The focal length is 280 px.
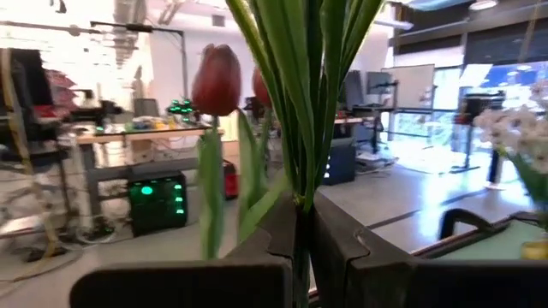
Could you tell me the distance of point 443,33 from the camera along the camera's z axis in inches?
161.32

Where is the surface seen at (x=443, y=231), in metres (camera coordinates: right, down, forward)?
(0.401, 0.179, 0.659)

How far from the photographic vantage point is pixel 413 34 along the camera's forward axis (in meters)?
4.428

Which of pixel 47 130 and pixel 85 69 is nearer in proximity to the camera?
pixel 47 130

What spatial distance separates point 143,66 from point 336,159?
2737 mm

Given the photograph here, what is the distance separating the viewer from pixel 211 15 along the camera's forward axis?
3.959 m

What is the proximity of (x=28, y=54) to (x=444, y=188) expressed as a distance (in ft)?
14.433

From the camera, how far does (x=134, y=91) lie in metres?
3.407

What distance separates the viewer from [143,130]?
2.709m

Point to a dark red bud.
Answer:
(217,79)

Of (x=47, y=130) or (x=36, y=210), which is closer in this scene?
(x=47, y=130)

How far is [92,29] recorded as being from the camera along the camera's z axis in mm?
3078

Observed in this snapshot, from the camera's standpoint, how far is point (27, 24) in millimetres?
2871

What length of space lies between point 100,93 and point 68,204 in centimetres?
135.3

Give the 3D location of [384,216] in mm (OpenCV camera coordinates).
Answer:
(1090, 604, 2811)

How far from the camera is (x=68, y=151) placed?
2.602 meters

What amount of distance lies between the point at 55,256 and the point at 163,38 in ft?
8.628

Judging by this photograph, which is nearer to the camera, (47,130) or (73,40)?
(47,130)
